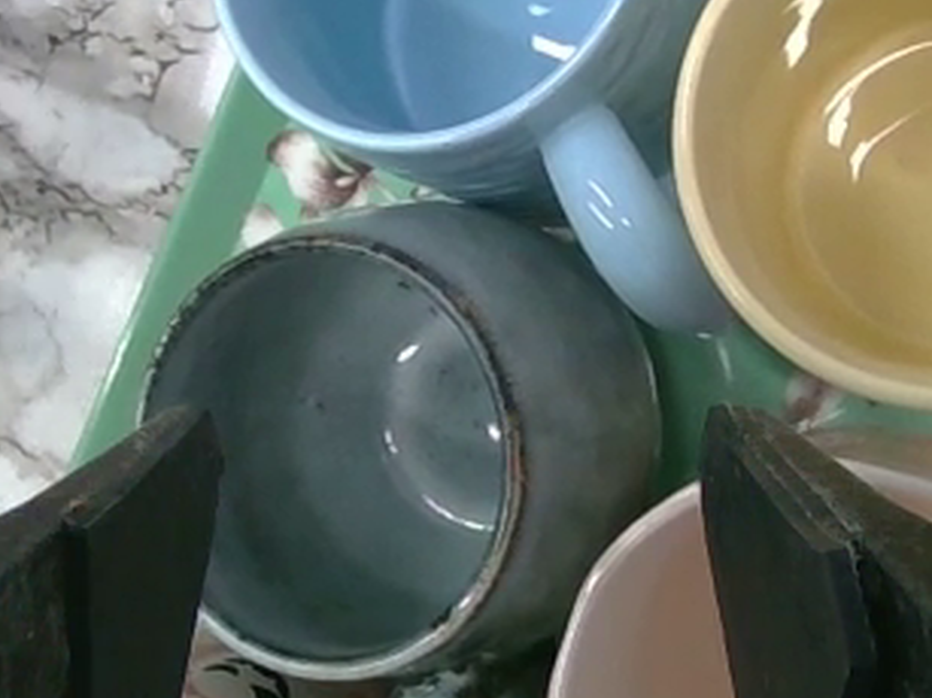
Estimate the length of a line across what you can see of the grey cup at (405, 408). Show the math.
Actual span ≈ 8.3 cm
Endpoints: (351, 215), (476, 662)
Apparent span = sqrt((476 - 351)^2 + (662 - 215)^2) = 464 px
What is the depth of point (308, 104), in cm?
22.3
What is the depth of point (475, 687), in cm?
21.8
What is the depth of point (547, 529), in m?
0.204
